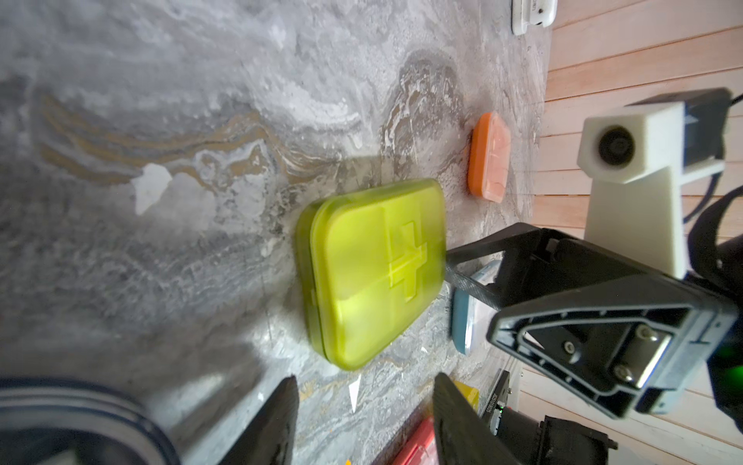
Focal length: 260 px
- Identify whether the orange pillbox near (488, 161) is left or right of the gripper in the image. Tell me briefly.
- The orange pillbox near (488, 161) lies to the gripper's right.
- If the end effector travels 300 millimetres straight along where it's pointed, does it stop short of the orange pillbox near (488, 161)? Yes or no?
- no
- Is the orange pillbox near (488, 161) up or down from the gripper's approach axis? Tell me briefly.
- It's up in the gripper's frame.
